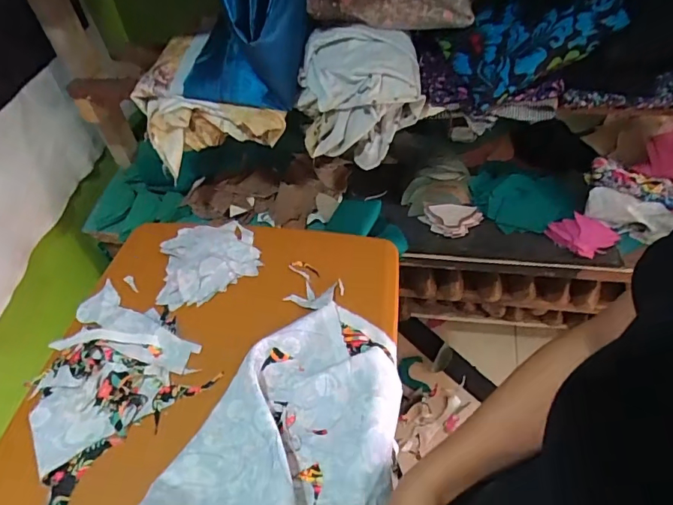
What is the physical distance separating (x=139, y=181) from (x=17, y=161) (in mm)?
229

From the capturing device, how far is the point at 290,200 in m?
1.023

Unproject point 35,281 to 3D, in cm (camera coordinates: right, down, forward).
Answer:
(-60.8, 5.8, 97.4)

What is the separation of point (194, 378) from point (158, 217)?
0.481m

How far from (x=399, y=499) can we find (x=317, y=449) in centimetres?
19.8

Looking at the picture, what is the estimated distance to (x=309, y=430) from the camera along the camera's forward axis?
23.03 inches

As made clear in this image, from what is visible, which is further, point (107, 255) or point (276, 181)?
point (107, 255)

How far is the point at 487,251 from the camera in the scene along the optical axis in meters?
0.897

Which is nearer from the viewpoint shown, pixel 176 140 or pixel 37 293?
pixel 176 140

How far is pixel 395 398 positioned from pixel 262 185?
0.594 metres

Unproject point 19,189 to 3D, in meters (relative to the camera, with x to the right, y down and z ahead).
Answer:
(-0.610, -0.120, 0.925)

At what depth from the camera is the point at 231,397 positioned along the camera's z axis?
24.00 inches

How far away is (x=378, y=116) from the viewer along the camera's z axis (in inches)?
29.04

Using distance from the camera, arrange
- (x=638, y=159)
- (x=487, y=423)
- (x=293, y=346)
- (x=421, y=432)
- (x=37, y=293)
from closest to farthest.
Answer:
1. (x=487, y=423)
2. (x=293, y=346)
3. (x=37, y=293)
4. (x=638, y=159)
5. (x=421, y=432)

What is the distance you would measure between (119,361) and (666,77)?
0.886 m

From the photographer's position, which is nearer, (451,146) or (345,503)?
(345,503)

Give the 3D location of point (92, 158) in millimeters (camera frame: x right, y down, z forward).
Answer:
(-572, -221, 1127)

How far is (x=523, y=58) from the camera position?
0.682 meters

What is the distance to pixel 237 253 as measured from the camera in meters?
0.779

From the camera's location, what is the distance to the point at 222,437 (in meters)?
0.577

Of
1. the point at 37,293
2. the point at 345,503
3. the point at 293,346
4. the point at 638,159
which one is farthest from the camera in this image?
the point at 638,159

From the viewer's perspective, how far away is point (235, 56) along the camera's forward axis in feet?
2.568

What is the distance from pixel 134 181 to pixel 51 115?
20.3 centimetres
